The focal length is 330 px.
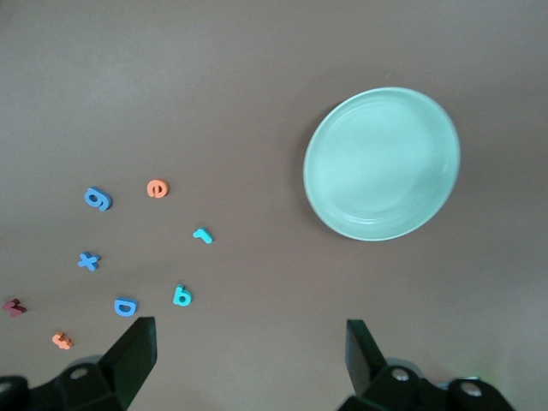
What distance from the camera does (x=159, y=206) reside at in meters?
0.458

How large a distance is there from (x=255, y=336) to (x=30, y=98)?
45.9 centimetres

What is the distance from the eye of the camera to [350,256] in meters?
0.490

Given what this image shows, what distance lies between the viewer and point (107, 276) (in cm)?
49.5

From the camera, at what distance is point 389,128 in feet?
1.387

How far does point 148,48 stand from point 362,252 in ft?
1.281

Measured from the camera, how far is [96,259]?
18.78 inches

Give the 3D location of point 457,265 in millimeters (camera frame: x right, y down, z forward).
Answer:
(275, 89, 498)

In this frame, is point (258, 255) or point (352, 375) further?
point (258, 255)

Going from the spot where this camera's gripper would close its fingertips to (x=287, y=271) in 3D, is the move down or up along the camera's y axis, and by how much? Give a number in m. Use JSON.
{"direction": "down", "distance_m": 0.036}

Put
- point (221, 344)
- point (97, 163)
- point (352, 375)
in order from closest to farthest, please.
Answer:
point (352, 375) → point (97, 163) → point (221, 344)

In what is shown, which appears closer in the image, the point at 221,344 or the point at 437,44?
the point at 437,44

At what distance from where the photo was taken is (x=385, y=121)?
42.0 centimetres

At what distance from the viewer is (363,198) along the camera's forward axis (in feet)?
1.491

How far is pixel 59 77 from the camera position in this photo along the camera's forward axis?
40.0cm

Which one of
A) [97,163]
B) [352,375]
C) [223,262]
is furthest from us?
[223,262]

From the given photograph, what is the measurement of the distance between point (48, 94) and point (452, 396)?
0.495 meters

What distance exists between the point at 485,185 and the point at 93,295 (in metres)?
0.596

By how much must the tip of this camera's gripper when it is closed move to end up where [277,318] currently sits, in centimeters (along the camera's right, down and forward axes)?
(1.3, 11.7, 36.3)

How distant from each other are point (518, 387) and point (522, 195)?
1.217 ft

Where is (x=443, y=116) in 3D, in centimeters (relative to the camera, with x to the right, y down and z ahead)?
(20.3, -11.0, 39.9)

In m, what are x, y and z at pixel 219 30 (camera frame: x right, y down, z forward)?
(-0.066, -0.207, 0.386)

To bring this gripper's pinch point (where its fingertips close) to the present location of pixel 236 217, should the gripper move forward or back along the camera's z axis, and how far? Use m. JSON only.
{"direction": "forward", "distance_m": 0.303}

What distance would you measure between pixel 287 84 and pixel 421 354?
48.9 centimetres

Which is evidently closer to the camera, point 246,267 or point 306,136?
point 306,136

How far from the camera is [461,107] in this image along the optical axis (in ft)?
1.376

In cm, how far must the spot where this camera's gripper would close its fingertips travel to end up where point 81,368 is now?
7.7
